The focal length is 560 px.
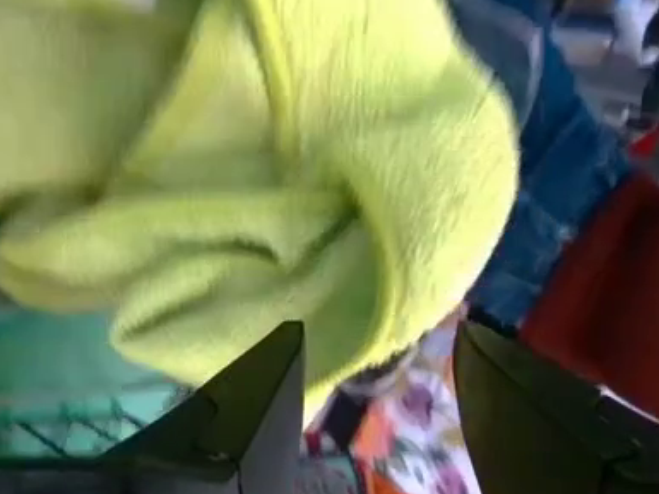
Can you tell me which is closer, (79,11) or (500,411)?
(500,411)

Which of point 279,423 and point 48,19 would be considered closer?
point 279,423

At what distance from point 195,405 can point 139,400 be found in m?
0.246

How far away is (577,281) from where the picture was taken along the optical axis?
64.5 centimetres

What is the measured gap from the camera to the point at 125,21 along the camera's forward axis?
0.368 feet

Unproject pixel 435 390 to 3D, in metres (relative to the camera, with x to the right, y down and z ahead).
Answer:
(0.413, 0.561, 2.175)

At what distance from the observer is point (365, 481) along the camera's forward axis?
224.7 centimetres

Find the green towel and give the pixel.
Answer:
(278,188)

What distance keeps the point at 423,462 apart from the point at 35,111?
2.234 metres

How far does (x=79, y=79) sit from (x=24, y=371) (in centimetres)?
16.3

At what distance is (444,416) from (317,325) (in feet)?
7.005

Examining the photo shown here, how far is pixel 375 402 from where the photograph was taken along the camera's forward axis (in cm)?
230.8

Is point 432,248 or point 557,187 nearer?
point 432,248

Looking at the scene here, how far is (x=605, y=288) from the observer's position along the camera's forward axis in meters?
0.629

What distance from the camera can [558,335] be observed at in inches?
25.73

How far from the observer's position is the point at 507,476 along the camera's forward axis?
79 mm

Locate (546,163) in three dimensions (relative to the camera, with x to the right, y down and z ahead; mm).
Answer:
(264, -102, 679)

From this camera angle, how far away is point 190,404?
6.9cm
